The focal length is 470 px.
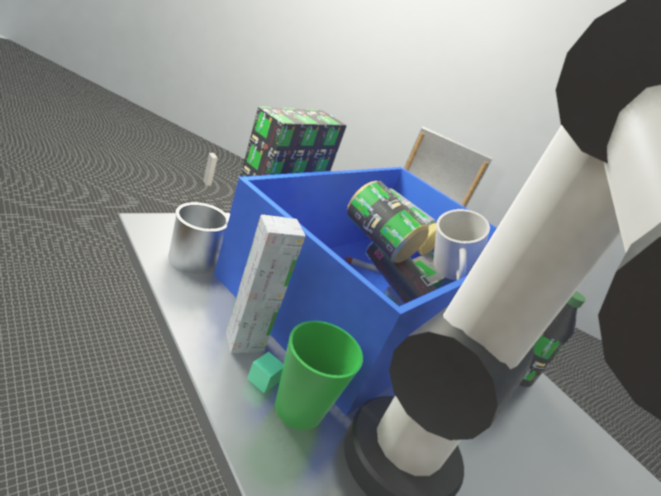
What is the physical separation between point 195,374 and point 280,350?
0.124 m

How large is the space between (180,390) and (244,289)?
1.250 m

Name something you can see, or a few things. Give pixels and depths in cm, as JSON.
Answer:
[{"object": "cup", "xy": [311, 386], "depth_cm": 48.9}, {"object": "mug", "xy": [456, 250], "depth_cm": 73.3}, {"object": "block", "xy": [265, 372], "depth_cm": 55.5}]

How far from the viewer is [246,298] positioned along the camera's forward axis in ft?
1.836

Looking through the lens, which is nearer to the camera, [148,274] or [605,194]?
[605,194]

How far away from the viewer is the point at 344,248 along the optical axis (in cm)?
92.7

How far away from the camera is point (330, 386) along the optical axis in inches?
19.23

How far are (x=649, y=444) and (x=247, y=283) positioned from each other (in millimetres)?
2571

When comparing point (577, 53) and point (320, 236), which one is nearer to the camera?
point (577, 53)

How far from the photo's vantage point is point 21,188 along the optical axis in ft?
7.648

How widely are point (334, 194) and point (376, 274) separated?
17.9 centimetres

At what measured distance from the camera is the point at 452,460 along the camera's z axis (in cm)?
53.0

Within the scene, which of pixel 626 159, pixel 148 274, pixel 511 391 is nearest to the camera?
pixel 626 159

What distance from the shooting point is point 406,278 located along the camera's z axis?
2.315ft

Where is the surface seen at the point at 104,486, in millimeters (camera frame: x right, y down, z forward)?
(-635, 669, 1309)

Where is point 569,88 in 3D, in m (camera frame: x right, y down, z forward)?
(0.160, -0.106, 0.311)

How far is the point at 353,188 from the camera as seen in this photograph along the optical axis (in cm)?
84.2

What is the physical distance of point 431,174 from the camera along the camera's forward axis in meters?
2.646
